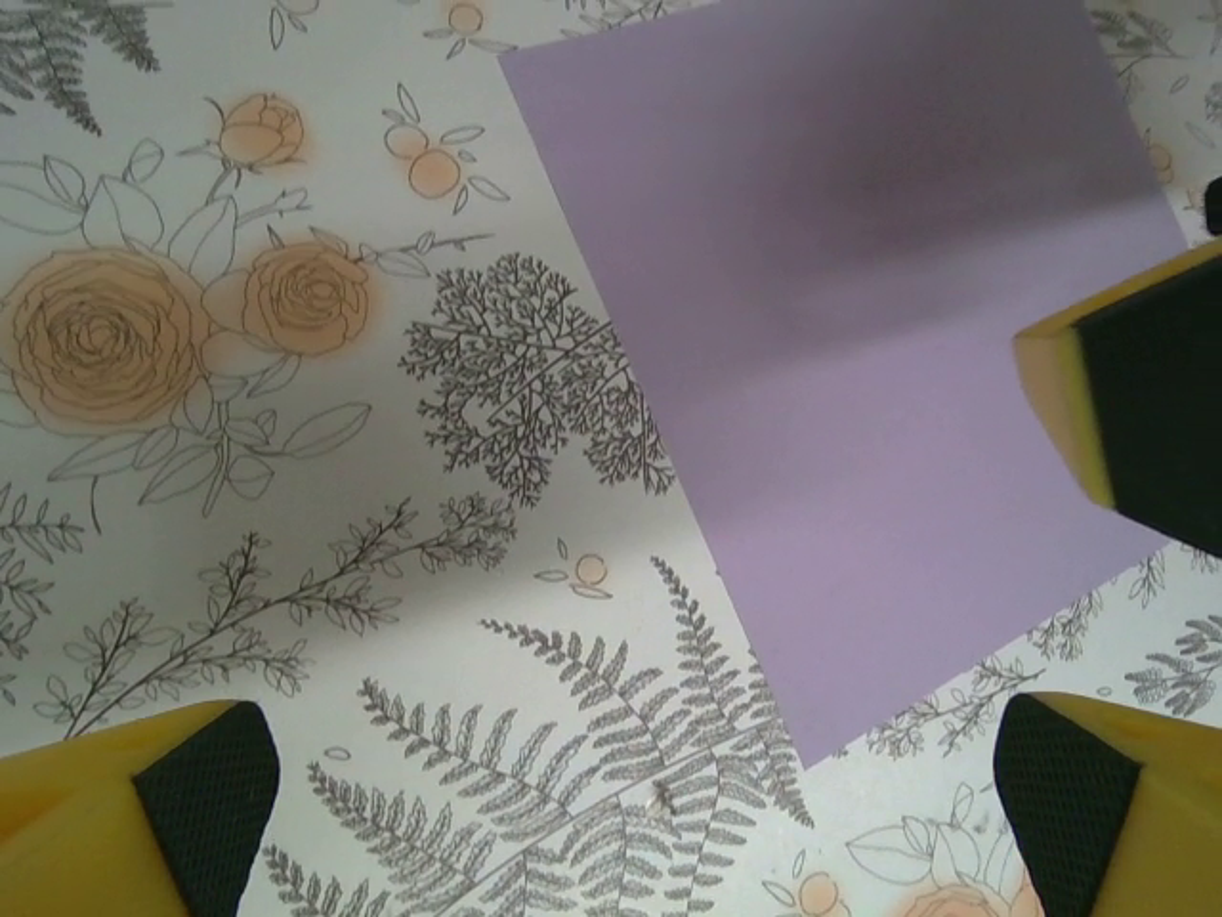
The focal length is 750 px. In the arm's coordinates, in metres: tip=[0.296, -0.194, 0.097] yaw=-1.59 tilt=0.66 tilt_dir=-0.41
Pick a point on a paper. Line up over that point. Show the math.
Paper: at (825, 220)
Where the gripper would land: (530, 662)
Offset right in the picture ≈ 0.082 m
Offset up in the picture ≈ 0.116 m
Picture right, in the arm's axes = (cos(yaw), sin(yaw)) = (cos(-1.59), sin(-1.59)) = (-0.019, -1.000)
Picture up, in the arm's axes = (-sin(yaw), cos(yaw)) = (1.000, -0.019)
Move = offset right · picture right + offset up · picture up = 0.082 · (-0.019, -1.000) + 0.116 · (1.000, -0.019) = (0.114, -0.084) m
New position = tip + move = (0.296, -0.194) + (0.114, -0.084) = (0.410, -0.278) m
Length of the move = √(0.114² + (-0.084)²) = 0.142 m
Lined up to begin with (within 0.02 m)? 0.142 ≥ 0.02, so no
